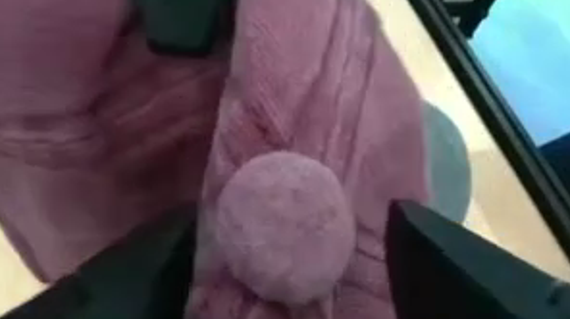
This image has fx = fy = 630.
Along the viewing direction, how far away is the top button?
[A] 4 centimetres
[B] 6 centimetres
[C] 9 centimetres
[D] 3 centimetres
C
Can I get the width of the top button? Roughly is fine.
2 centimetres
